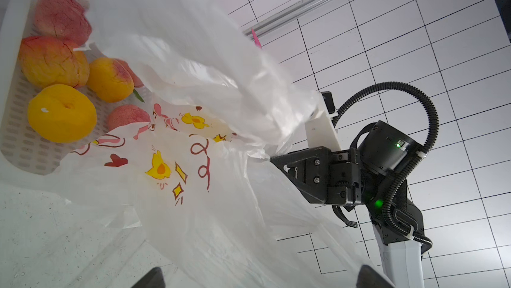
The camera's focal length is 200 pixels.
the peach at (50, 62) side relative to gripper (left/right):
left
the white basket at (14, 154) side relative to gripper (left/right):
left
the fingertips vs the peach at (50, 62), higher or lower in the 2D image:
lower
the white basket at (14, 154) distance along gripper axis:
16 cm
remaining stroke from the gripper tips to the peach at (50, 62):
23 cm
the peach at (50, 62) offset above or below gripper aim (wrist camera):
up by 8 cm
